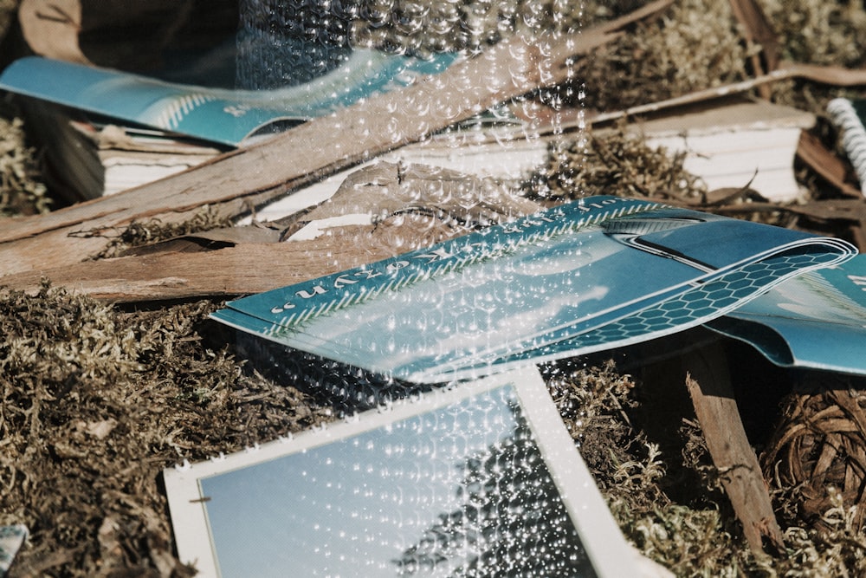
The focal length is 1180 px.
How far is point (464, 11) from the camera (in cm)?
36.8
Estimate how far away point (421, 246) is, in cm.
38.6
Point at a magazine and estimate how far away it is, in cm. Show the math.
Pixel: (537, 288)
Opposite edges: (216, 318), (849, 244)
Apparent size = √((849 − 216)² + (318 − 244)²) = 637 px
Real size ≈ 19.0 cm
Distance from the camera = focal length × real size / apparent size = 1180 × 19.0 / 637 = 35.2 cm
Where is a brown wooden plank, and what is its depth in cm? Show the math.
Pixel: (731, 446)
Opposite edges: (696, 349), (769, 548)
Apparent size = √((769 − 696)² + (548 − 349)²) = 212 px
Real size ≈ 6.2 cm
Distance from the camera = focal length × real size / apparent size = 1180 × 6.2 / 212 = 34.5 cm
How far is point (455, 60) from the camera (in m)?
0.38
